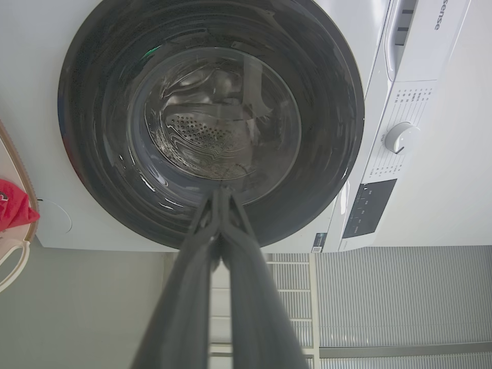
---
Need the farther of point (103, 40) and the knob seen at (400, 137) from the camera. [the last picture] Farther: the knob seen at (400, 137)
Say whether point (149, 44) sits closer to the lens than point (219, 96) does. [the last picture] yes
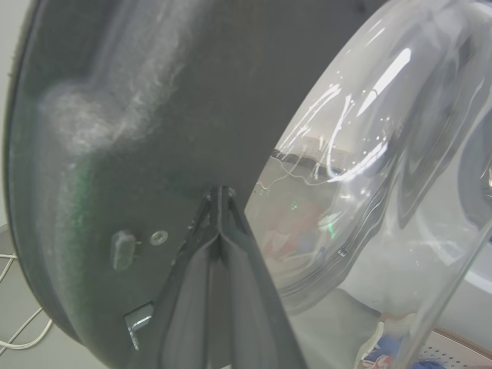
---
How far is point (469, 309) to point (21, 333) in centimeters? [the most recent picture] Roughly 93.0 cm in a straight line.
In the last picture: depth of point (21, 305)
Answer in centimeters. Around 55.2 cm.
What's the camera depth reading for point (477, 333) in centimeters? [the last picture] Maybe 50.2 cm.
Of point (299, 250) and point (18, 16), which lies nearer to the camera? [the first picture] Point (18, 16) is the nearer one.
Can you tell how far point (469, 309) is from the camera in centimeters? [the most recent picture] Maybe 48.8 cm.
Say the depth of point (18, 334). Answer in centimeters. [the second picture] It's roughly 50.7 cm from the lens.
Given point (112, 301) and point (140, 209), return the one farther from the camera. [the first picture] I'd go with point (112, 301).
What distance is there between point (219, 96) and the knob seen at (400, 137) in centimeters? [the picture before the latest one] Estimated: 33.3 cm.
